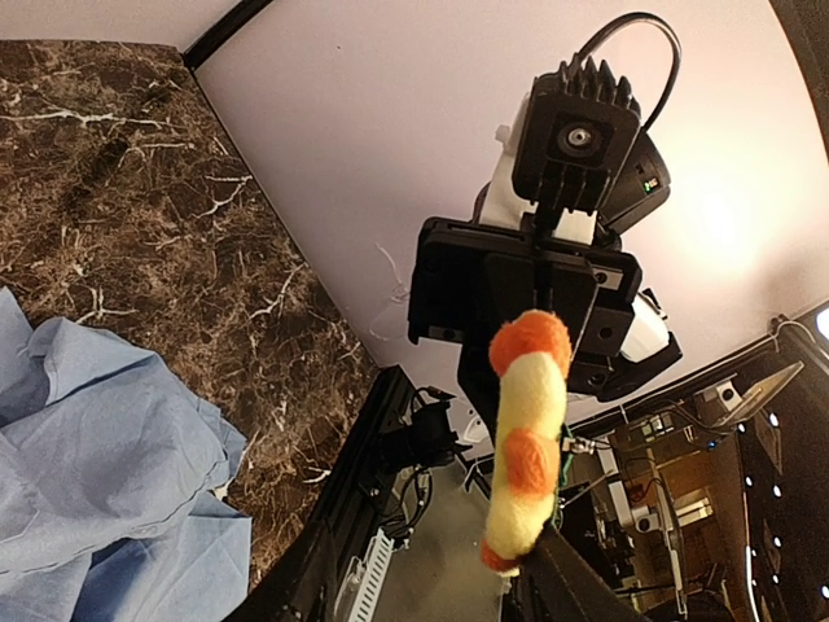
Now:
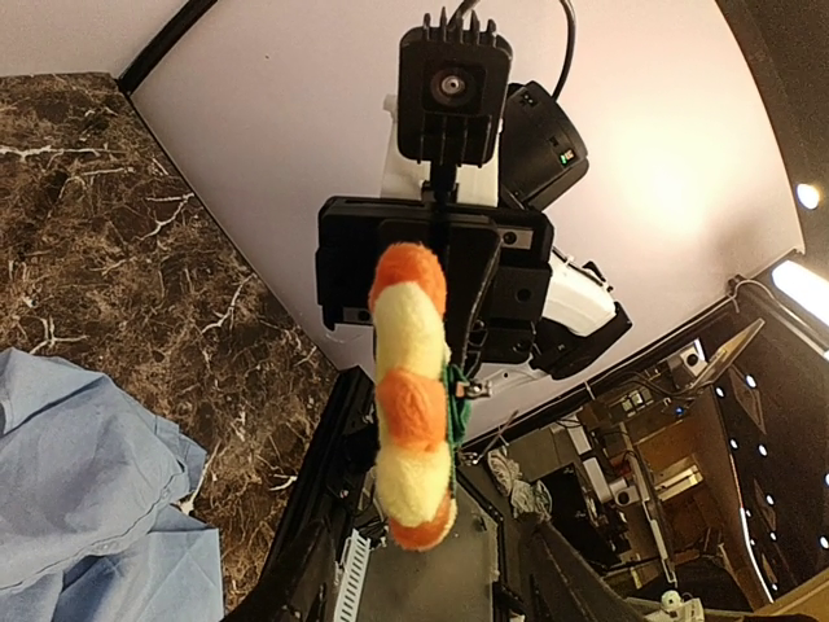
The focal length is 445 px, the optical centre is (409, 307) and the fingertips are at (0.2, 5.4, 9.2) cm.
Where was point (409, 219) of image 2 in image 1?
[515, 256]
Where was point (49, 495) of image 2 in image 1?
[91, 474]
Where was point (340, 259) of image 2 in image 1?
[437, 283]
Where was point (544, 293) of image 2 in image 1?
[624, 334]
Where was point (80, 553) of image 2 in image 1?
[119, 537]
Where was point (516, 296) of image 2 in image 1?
[598, 333]
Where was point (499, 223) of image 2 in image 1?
[593, 263]
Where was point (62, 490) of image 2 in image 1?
[105, 470]
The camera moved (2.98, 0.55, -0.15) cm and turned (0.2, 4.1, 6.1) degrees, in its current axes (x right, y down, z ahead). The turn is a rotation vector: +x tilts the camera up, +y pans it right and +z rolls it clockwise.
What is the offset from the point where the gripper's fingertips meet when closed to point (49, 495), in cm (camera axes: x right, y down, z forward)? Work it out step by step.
In image 1: (91, 474)
Lens distortion: too large to triangulate
Estimated depth ~ 20.4 cm
Right of the camera ~ -23.3 cm
Down from the camera ~ 12.2 cm
Offset = (right, down, depth) - fingertips = (-23.3, 12.2, 20.4) - (0.2, 5.4, 9.2) = (-23.5, 6.8, 11.2) cm
Between the fingers? no
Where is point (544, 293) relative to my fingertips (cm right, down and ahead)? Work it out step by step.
In image 1: (624, 334)
Lens distortion: too large to triangulate
Estimated depth ~ 19.6 cm
Right of the camera ~ 6.2 cm
Down from the camera ~ -0.7 cm
Offset = (right, down, depth) - fingertips = (6.2, -0.7, 19.6) - (0.2, 5.4, 9.2) = (6.0, -6.1, 10.4) cm
Between the fingers? no
